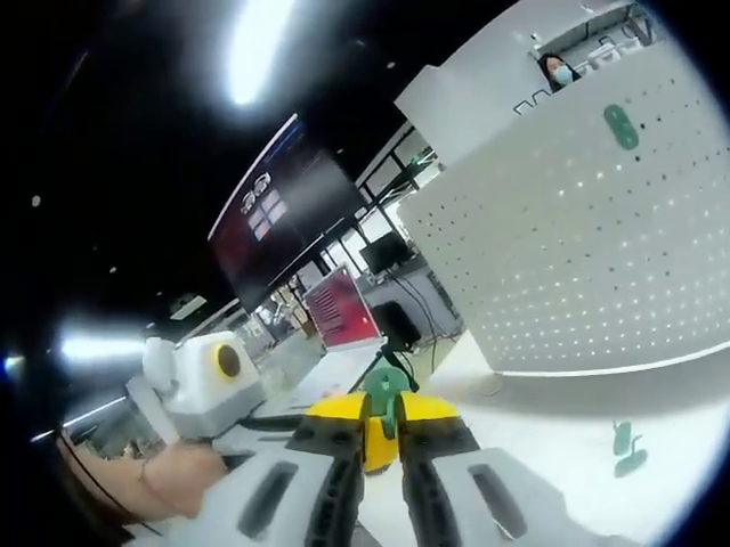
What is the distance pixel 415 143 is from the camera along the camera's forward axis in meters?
3.355

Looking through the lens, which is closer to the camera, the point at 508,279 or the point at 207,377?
the point at 207,377

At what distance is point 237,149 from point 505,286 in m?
2.642

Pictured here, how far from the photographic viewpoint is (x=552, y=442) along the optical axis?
0.204 meters

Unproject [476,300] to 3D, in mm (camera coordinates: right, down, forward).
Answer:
(153, 32, 359)

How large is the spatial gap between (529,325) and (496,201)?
7.42 inches

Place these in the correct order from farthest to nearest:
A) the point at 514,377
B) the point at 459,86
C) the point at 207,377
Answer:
1. the point at 459,86
2. the point at 514,377
3. the point at 207,377

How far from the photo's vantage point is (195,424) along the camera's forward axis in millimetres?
95

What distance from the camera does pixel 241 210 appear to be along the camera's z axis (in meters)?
0.648

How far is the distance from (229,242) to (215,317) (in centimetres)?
578.1

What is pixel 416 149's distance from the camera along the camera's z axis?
3.432 m

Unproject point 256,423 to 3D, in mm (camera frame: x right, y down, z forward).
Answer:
(-84, 98, 127)

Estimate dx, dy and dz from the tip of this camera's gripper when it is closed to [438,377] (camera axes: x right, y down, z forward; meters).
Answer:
(0.132, 0.182, 0.413)

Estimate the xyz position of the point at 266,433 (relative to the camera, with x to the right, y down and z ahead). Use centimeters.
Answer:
(-7.1, 9.7, 11.7)

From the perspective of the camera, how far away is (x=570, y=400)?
23.9 cm

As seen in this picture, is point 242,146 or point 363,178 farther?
point 363,178

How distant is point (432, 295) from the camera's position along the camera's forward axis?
8.175 ft

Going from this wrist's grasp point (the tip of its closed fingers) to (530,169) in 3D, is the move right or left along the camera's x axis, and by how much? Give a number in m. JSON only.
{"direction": "right", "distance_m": 0.148}

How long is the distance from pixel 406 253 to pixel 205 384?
2.972 metres

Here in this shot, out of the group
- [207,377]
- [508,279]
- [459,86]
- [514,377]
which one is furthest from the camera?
[459,86]

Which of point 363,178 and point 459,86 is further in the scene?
point 363,178

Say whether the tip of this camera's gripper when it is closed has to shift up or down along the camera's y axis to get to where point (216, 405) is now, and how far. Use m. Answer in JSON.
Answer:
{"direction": "down", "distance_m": 0.020}

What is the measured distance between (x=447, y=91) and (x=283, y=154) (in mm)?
2490

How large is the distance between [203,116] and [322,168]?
179.7 centimetres

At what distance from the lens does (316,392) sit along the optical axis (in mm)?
626

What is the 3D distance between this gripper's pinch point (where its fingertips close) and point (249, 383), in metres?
0.108

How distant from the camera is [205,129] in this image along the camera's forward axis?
1.350m
